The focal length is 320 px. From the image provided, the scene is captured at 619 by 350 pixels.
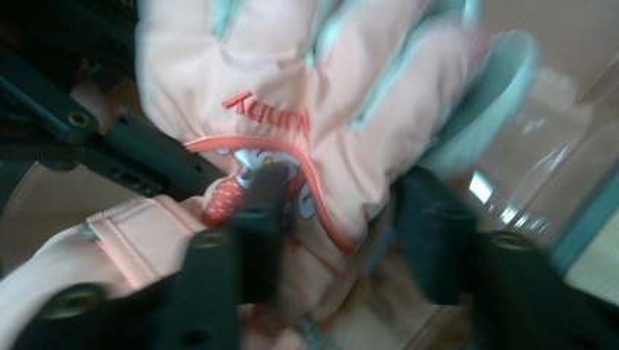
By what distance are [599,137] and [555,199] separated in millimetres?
40

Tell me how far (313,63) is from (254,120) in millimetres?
24

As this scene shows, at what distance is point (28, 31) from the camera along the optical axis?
0.096 meters

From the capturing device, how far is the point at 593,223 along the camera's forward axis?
14.5 centimetres

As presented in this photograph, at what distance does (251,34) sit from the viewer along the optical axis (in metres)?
0.090

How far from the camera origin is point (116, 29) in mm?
102

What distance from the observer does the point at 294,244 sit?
0.310ft

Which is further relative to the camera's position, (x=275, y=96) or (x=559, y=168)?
(x=559, y=168)

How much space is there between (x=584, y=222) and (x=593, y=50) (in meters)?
0.101

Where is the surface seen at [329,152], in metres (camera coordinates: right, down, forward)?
(0.006, -0.006, 0.090)

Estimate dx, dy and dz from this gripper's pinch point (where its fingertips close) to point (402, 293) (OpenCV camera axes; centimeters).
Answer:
(3.7, 5.2, 4.3)

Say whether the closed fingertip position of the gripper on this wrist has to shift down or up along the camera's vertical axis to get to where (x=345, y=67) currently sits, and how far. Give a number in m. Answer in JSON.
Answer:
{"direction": "up", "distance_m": 0.036}

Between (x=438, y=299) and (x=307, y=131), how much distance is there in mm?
56

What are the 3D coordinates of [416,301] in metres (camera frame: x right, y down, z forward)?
(0.052, 0.061, 0.152)

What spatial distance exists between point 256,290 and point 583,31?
228 mm

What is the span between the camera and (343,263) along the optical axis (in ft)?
0.316

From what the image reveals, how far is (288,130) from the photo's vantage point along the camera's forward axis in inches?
3.81

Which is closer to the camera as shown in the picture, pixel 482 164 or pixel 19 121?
pixel 19 121

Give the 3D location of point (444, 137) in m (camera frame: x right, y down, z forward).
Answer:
(0.040, -0.011, 0.094)

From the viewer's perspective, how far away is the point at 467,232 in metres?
0.072

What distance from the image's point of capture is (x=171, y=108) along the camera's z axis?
4.03 inches

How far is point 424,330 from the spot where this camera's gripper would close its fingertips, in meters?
0.083

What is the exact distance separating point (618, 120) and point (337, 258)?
0.552ft

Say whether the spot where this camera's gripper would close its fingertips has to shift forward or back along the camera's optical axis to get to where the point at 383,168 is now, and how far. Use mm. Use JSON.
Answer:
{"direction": "back", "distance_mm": 27}

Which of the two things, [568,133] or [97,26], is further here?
[568,133]
